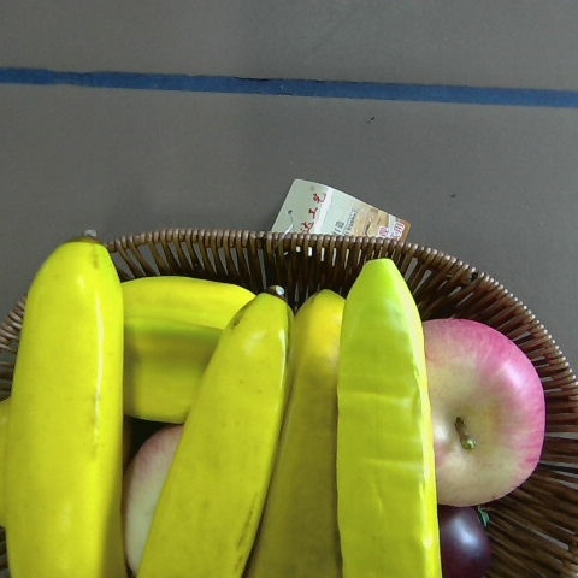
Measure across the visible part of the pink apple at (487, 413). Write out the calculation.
True size ~ 7.4 cm
Endpoints: (480, 323), (495, 498)
Size in pixels = sqrt((495 - 480)**2 + (498 - 323)**2) = 176 px
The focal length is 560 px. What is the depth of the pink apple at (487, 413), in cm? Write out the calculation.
Distance from the camera = focal length * true size / size in pixels = 560 * 7.4 / 176 = 23.5 cm
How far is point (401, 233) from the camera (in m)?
0.32
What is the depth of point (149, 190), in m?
0.33
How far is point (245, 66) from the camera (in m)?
0.33
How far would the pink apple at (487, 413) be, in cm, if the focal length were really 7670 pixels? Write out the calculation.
Distance from the camera = focal length * true size / size in pixels = 7670 * 7.4 / 176 = 322.5 cm
